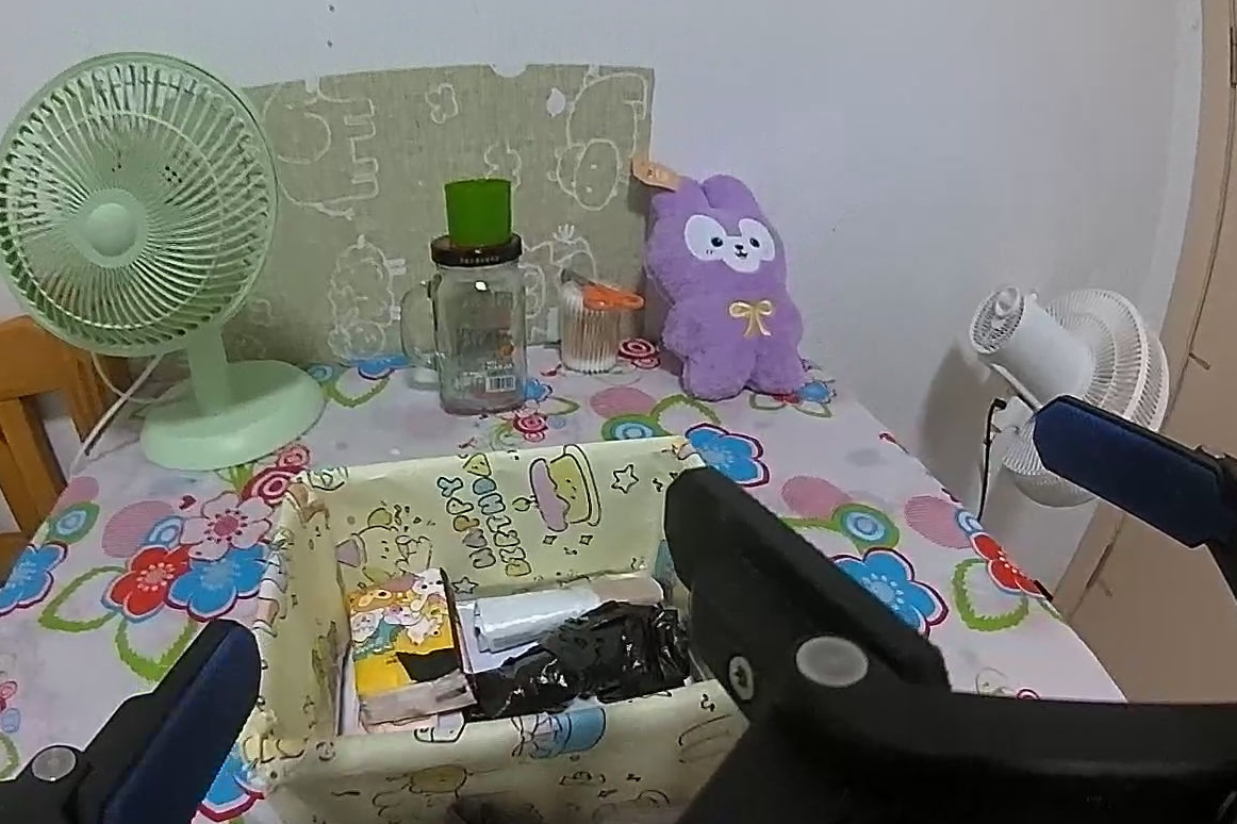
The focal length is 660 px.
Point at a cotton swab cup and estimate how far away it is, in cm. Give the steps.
Location: (590, 327)
Edges: (560, 318), (630, 339)
Apparent size = sqrt((630 - 560)^2 + (339 - 318)^2) = 73 px
Physical size: about 7.1 cm
Distance from the camera = focal length * physical size / apparent size = 660 * 7.1 / 73 = 64.2 cm
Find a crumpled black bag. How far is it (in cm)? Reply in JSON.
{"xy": [573, 657], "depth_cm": 26.7}
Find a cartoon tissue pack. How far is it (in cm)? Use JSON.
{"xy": [403, 631], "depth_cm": 28.5}
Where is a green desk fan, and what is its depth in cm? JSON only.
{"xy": [136, 259], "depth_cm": 35.1}
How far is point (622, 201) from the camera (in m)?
0.614
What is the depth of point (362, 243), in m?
0.598
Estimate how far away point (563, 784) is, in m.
0.202
